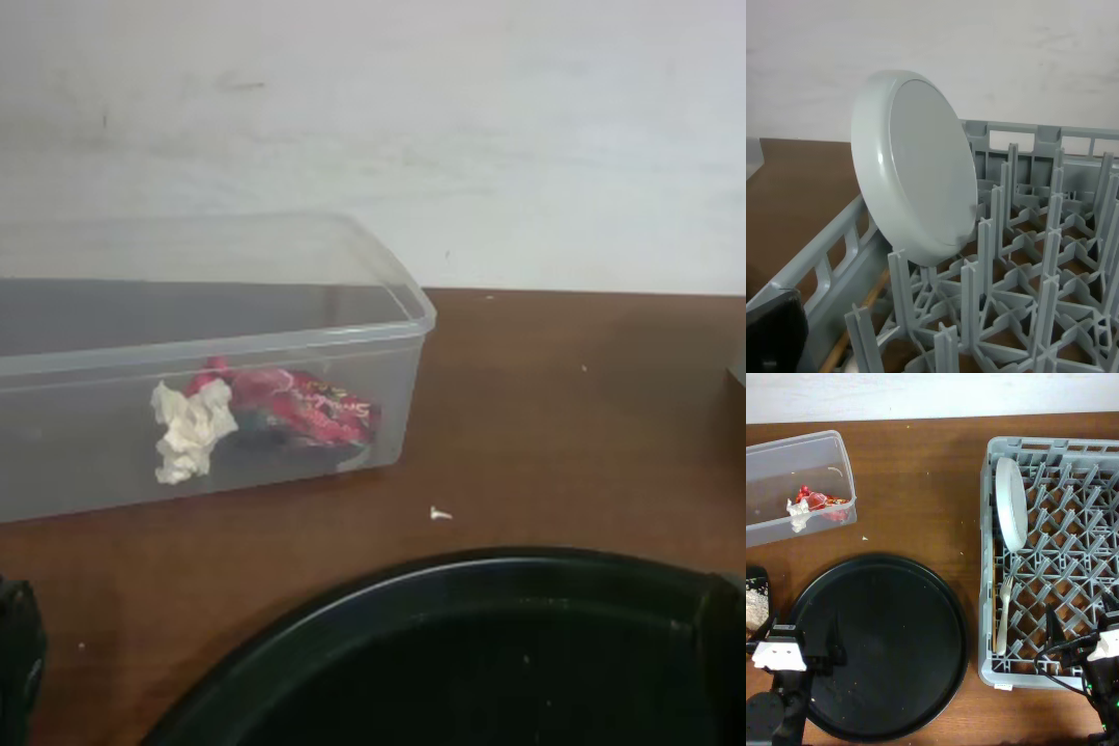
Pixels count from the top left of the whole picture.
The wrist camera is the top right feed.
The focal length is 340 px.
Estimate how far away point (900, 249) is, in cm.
25.7
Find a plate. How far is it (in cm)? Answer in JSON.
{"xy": [916, 166], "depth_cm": 27.4}
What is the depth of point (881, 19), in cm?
55.3
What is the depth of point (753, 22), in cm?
58.3
